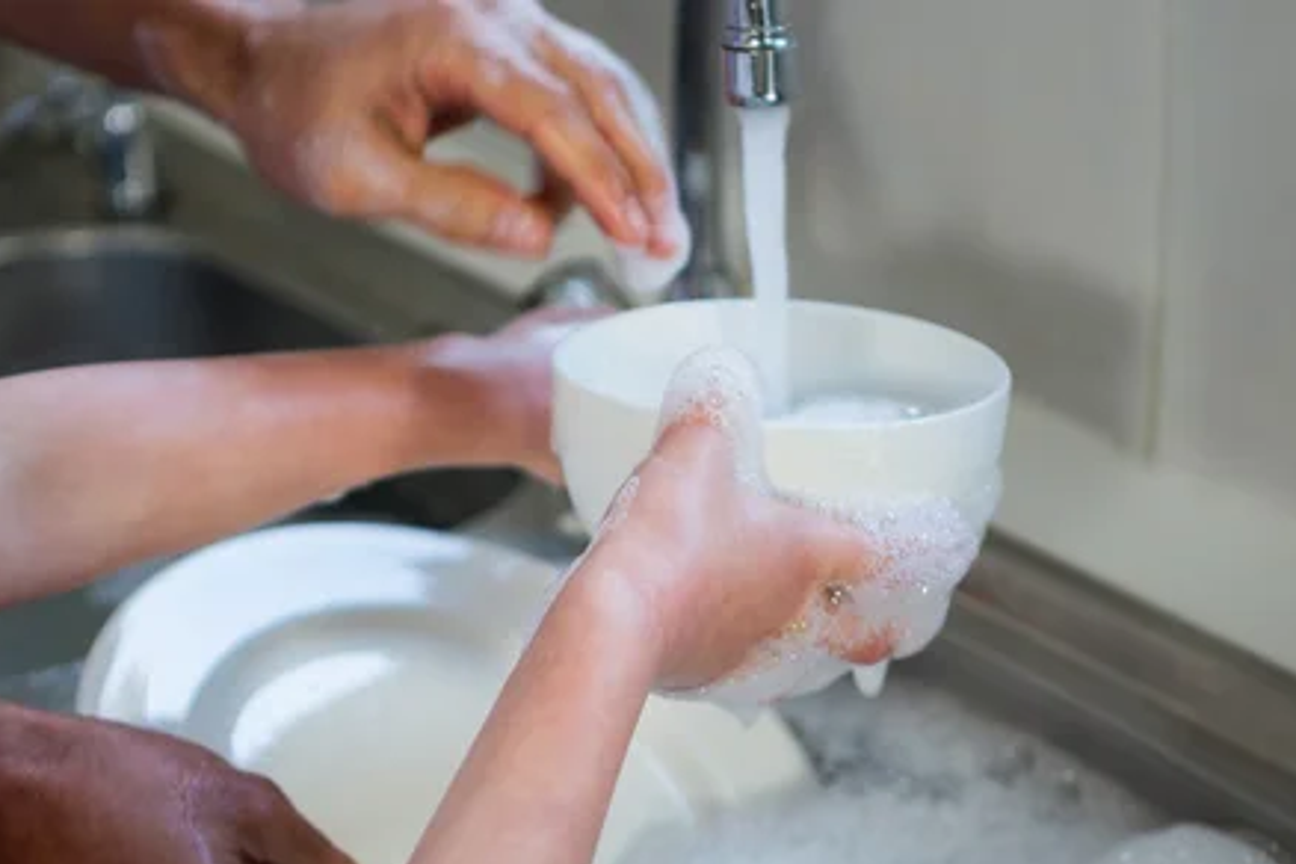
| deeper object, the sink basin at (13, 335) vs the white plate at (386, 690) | sink basin |
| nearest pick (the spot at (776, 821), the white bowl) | white bowl |
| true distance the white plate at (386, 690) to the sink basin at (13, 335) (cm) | 42.3 |
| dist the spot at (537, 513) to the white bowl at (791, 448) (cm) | 33.1 |
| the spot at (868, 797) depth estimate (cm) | 119.6 |
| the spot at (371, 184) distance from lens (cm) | 116.8 |
